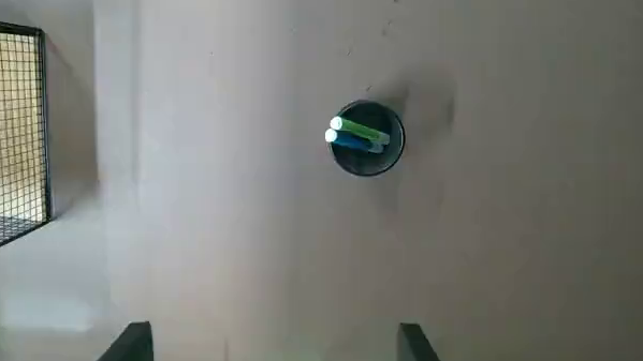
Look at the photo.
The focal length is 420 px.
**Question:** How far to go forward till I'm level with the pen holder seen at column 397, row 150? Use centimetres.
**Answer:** 38.2 cm

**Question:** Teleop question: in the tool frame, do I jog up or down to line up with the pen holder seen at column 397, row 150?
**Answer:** up

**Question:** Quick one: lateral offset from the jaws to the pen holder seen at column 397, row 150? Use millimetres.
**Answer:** right 130 mm

